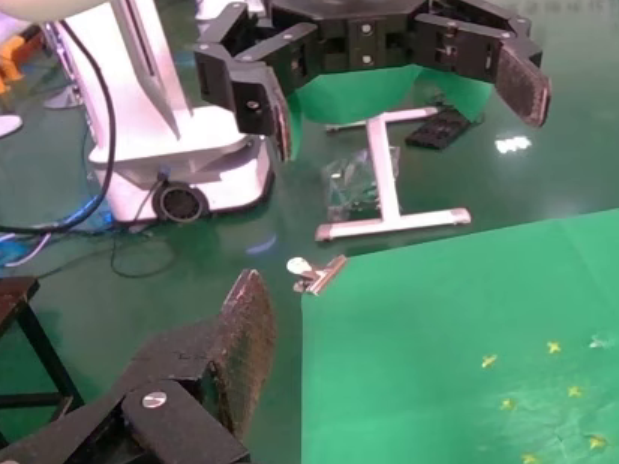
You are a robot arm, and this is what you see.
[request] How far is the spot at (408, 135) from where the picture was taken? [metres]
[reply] 2.57 meters
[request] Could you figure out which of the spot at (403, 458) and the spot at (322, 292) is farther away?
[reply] the spot at (322, 292)
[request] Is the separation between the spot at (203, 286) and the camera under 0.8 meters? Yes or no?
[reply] no
